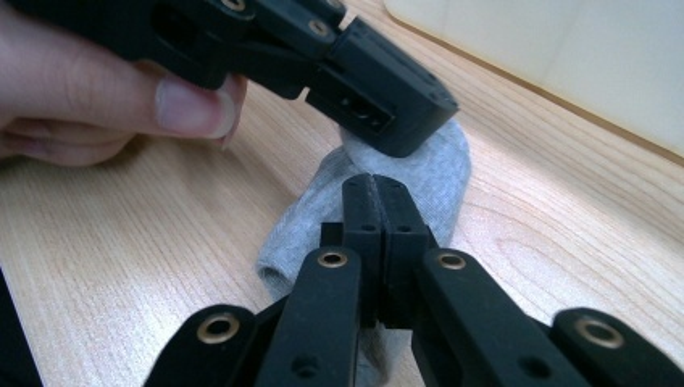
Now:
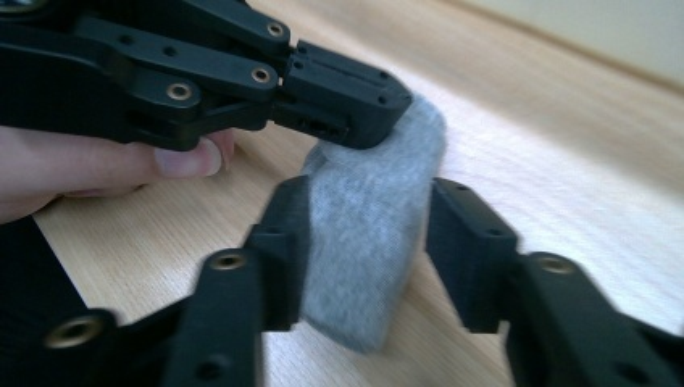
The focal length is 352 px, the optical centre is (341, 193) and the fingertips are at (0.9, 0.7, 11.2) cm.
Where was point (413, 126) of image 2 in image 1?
[446, 147]
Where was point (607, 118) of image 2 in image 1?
[612, 174]
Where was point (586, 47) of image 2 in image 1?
[590, 110]
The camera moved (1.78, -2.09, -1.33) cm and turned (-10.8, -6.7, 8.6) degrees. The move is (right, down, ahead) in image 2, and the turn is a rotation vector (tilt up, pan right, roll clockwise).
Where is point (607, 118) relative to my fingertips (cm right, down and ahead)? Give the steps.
In image 1: (612, 174)
Lens distortion: small
With the camera's turn undone = (612, 174) rotated by (10.8, 6.7, -8.6) degrees = (686, 49)
Disparity in x = 686 - 607 = 79 px
Pixels from centre = 686 - 341 = 345 px
Depth = (focal length * move right - pixels from centre * move ahead) / disparity = (352 * 1.78 - 345 * (-1.33)) / 79 = (626.56 - (-458.85)) / 79 = 1085.41 / 79 = 13.7 cm
Right of the camera ≈ 10.5 cm
Down from the camera ≈ -3.0 cm
From the fingertips = (right, down, depth) - fingertips = (10.5, -3.0, 13.7) - (0.9, 0.7, 11.2) = (9.6, -3.7, 2.5) cm
Between the fingers? no
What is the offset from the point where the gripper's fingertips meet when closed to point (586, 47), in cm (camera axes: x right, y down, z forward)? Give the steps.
In image 1: (590, 110)
Lens distortion: small
With the camera's turn undone = (590, 110) rotated by (10.8, 6.7, -8.6) degrees = (658, -25)
Disparity in x = 658 - 586 = 72 px
Pixels from centre = 658 - 341 = 317 px
Depth = (focal length * move right - pixels from centre * move ahead) / disparity = (352 * 1.78 - 317 * (-1.33)) / 72 = (626.56 - (-421.61)) / 72 = 1048.17 / 72 = 14.6 cm
Right of the camera = (x - centre x) * depth / focal length = (586 - 341) * 14.6 / 352 = 10.2 cm
Down from the camera = (y - centre y) * depth / focal length = (47 - 193) * 14.6 / 352 = -6.1 cm
From the fingertips = (right, down, depth) - fingertips = (10.2, -6.1, 14.6) - (0.9, 0.7, 11.2) = (9.3, -6.8, 3.4) cm
Between the fingers? no
